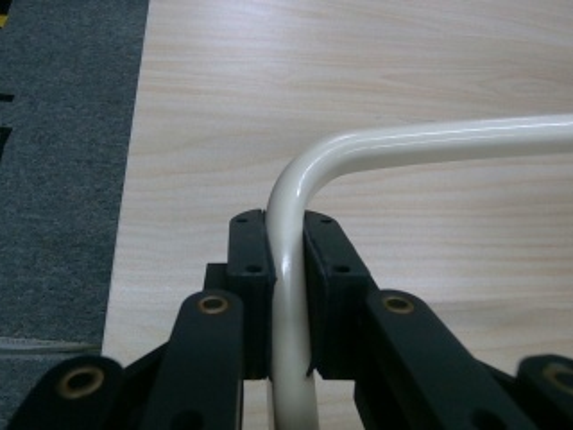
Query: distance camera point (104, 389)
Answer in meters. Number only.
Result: 0.052
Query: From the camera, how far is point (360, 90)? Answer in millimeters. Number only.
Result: 270
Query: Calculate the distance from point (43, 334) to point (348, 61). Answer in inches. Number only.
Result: 29.8
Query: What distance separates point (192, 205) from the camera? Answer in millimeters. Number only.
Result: 210
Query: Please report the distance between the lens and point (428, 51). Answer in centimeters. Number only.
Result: 30.0
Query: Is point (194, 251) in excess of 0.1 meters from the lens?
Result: yep
